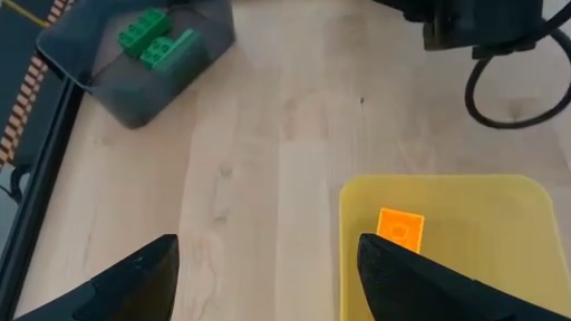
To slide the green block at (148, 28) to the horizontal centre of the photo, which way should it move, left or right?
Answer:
Right.
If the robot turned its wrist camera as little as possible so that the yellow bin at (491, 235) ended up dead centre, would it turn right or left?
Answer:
Right.
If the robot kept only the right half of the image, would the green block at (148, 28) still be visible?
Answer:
No.
